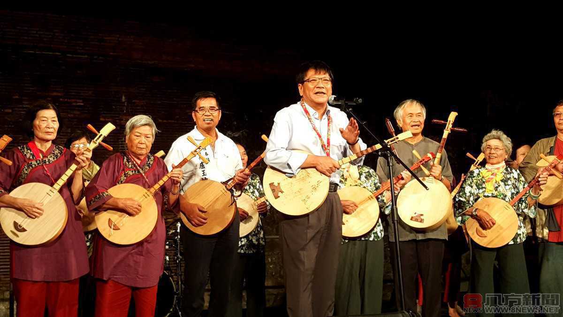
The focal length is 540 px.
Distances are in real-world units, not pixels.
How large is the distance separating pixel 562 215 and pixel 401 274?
2.06 m

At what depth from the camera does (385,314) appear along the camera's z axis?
3361 mm

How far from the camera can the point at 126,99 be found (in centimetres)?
606

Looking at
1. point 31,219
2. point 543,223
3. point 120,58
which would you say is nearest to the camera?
point 31,219

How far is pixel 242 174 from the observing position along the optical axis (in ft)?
13.7

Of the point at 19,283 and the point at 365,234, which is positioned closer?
the point at 19,283

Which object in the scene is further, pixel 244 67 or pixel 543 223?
pixel 244 67

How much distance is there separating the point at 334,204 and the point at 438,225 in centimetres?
145

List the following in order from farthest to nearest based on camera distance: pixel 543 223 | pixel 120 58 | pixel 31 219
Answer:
1. pixel 120 58
2. pixel 543 223
3. pixel 31 219

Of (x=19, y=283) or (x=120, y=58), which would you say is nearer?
(x=19, y=283)

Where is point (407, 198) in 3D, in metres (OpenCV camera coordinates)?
(1.05, 0.34, 4.52)

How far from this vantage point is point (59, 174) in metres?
3.84

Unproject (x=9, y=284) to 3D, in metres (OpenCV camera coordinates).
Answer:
(-2.79, 1.29, 5.55)

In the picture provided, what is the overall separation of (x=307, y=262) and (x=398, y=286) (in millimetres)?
741

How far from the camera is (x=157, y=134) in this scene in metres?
6.18

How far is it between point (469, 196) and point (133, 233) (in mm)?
2936

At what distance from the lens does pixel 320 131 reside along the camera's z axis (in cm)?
349

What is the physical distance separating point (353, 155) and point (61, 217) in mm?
2026

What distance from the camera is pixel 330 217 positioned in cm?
335

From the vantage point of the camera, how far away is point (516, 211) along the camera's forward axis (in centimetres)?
476

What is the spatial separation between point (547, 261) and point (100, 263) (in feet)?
12.1

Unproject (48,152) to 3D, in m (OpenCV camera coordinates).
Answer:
(-1.66, -0.04, 3.87)

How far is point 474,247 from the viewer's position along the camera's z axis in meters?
4.71
